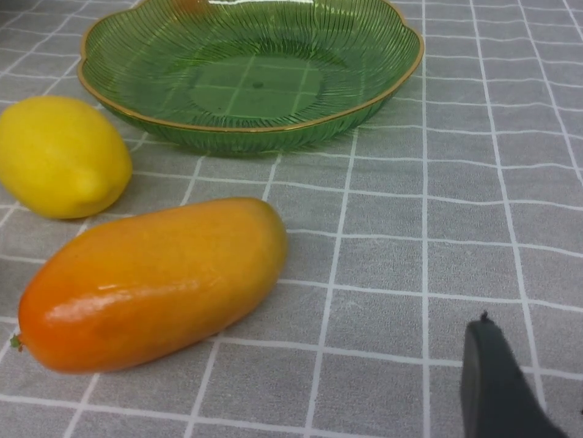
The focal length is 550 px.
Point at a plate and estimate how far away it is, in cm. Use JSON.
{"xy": [246, 76], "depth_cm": 44.4}
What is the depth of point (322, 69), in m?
0.45
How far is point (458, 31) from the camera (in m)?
0.51
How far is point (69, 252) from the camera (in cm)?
22.3
